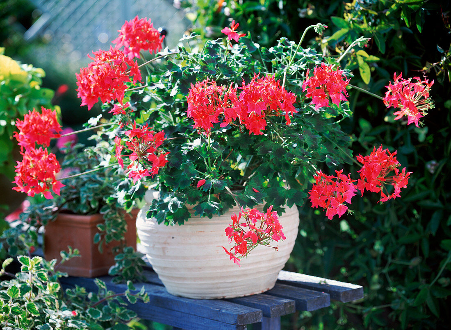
how far apart the potted geranium plant located at (231, 149) and the terracotta square planter located at (84, 244)
(1) 0.69 m
(2) 0.49 m

(2) 0.49 m

how far away is the potted geranium plant located at (231, 149) from the camera in this shot
(1) 1.91 m
(2) 1.15 m
(3) 3.17 m

(2) 1.15 m

Could you estimate how far the weathered wood slat located at (179, 306) is from the camera?
(1) 1.24 m
(2) 0.57 m

(1) 1.24 m

